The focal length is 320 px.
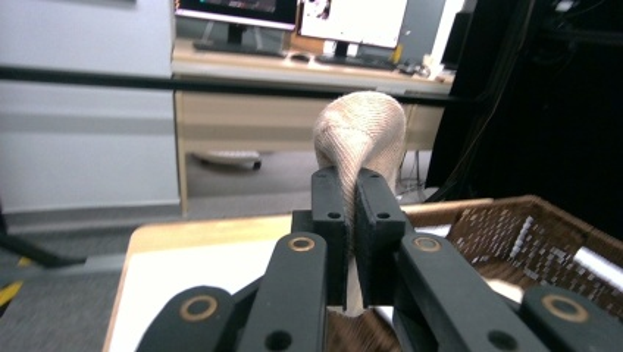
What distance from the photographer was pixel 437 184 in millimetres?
1754

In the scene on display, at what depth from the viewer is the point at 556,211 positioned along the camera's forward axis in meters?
0.45

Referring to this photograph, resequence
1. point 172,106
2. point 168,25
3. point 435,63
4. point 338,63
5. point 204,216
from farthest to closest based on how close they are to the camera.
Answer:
point 435,63 > point 338,63 > point 204,216 > point 172,106 > point 168,25

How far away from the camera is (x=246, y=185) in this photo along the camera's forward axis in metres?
1.85

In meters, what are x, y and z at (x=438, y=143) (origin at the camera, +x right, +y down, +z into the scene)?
(0.673, -0.170, 1.667)

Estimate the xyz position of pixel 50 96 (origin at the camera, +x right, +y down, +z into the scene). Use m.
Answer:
(-0.933, -0.285, 1.133)

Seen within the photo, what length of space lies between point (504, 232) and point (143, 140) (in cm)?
131.0

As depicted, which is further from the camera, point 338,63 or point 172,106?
point 338,63

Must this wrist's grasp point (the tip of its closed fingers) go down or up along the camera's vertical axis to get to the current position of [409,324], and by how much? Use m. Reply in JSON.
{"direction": "down", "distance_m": 0.028}

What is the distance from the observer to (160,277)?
0.40 metres

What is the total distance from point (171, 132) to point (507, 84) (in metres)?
1.47

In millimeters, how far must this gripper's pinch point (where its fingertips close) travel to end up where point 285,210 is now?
1584

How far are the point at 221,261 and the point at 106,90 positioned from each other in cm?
107.4

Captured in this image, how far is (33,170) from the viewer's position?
4.015 feet

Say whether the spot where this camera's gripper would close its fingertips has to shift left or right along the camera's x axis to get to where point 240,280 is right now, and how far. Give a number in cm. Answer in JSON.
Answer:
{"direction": "left", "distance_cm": 10.3}

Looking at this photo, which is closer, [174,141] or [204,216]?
[174,141]

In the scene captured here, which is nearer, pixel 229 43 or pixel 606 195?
pixel 606 195

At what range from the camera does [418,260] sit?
0.07 meters

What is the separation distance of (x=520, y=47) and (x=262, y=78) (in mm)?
1101

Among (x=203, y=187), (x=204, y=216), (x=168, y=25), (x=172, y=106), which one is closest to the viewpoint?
(x=168, y=25)

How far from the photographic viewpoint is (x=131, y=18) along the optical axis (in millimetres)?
1123

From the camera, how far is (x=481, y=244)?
480 mm

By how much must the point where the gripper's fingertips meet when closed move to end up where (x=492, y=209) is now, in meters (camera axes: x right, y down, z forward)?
(0.256, 0.043, 0.349)

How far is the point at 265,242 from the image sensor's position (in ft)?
1.61

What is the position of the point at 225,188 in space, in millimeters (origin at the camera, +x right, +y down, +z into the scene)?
(-479, 75, 1799)

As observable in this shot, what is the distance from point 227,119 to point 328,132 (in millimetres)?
1393

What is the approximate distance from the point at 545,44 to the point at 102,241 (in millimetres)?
2069
